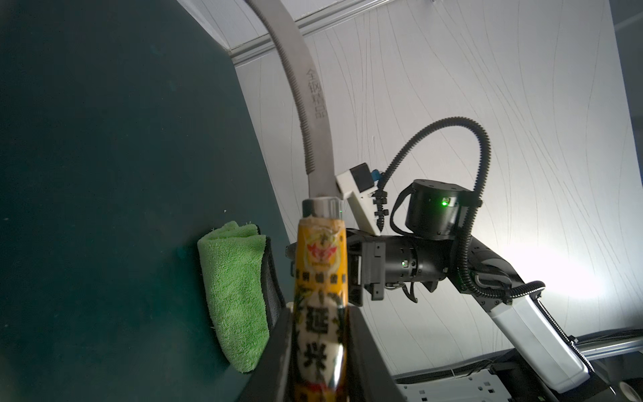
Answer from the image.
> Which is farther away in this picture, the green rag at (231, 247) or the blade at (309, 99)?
The green rag
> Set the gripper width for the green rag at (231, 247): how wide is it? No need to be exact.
6 centimeters
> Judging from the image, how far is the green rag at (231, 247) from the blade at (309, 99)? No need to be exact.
22 centimeters
